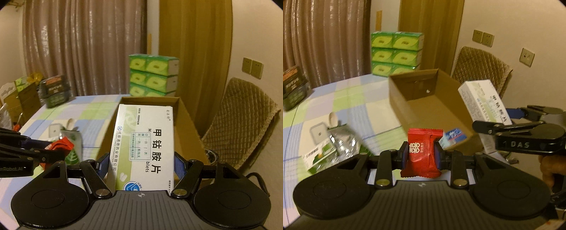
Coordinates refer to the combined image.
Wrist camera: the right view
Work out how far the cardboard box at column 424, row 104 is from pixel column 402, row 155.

approx. 424 mm

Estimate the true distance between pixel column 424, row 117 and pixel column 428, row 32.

approx. 585 mm

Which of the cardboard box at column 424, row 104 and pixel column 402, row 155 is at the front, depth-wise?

pixel column 402, row 155

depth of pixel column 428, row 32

approx. 729 mm

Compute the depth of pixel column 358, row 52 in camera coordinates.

approx. 1233 mm

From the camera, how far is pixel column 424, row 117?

approx. 467 mm

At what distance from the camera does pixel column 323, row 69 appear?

approx. 1101 mm

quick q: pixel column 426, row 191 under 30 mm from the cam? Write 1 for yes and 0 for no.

0

